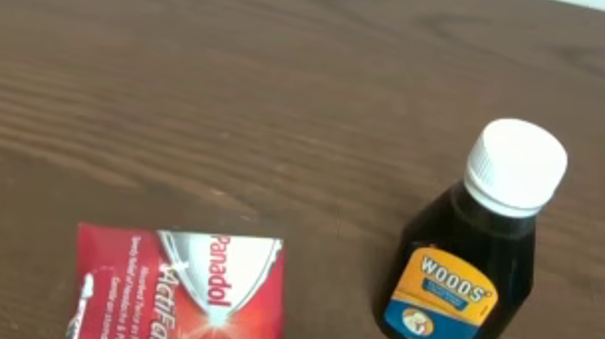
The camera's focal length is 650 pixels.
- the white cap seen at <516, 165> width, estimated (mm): 29
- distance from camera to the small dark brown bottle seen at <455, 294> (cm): 24.7
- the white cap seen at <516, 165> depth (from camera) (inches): 8.4
